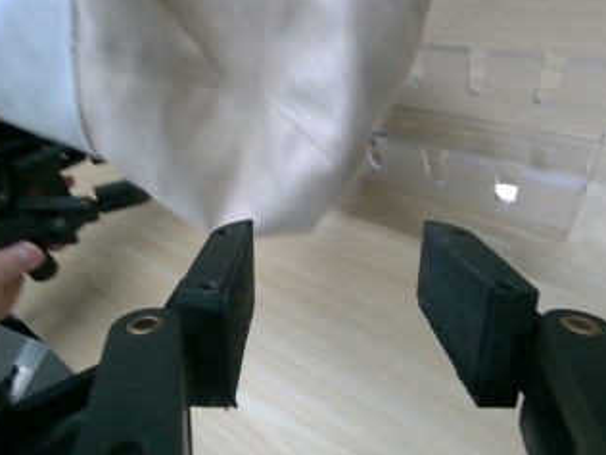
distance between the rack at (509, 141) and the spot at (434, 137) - 4.8 cm
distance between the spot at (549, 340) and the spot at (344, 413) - 21.9 cm
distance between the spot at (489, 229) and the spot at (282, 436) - 18.7 cm
